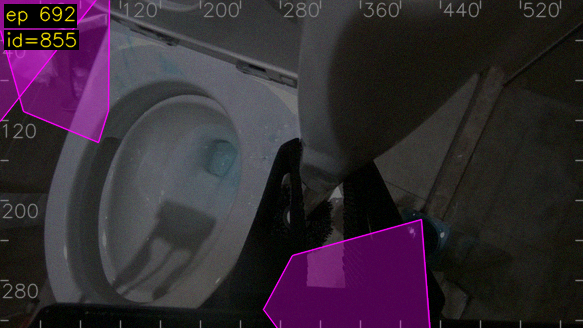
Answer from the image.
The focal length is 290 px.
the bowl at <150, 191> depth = 59.9 centimeters.
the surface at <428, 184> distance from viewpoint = 74.6 centimeters.
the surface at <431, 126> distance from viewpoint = 76.7 centimeters.
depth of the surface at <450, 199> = 68.8 centimeters.
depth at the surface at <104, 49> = 49.6 centimeters.
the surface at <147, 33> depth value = 46.9 centimeters.
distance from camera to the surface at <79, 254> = 48.5 centimeters.
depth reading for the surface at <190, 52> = 45.7 centimeters.
